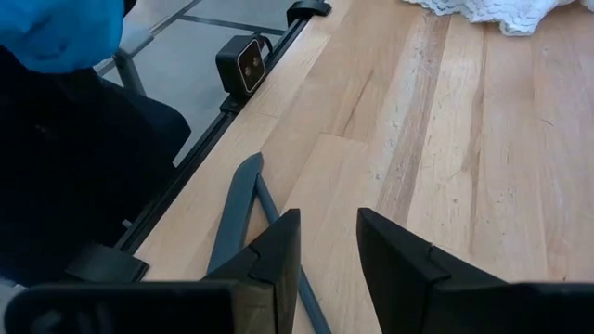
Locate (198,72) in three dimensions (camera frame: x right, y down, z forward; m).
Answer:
(-0.593, -0.567, 1.772)

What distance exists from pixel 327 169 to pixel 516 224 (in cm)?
15.0

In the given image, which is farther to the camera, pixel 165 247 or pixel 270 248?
pixel 165 247

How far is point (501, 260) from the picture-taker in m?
0.21

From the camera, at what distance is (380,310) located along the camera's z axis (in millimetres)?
83

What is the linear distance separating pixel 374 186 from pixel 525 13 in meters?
0.32

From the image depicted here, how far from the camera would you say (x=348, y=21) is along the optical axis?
1.372 feet

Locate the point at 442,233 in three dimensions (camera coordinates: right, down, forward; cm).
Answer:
(10.7, 4.8, 22.2)

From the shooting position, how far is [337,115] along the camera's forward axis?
30.5 centimetres

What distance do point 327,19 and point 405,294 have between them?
43.0 cm

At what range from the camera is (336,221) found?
0.768 ft

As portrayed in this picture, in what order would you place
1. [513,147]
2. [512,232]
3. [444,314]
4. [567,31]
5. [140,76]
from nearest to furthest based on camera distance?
[444,314], [512,232], [513,147], [567,31], [140,76]

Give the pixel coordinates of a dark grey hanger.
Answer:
[237, 209]

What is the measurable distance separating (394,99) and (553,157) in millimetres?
146

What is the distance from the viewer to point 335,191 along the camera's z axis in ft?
0.82

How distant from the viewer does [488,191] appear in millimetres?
240

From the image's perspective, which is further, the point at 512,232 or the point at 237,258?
the point at 512,232

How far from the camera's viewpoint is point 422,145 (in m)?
0.27
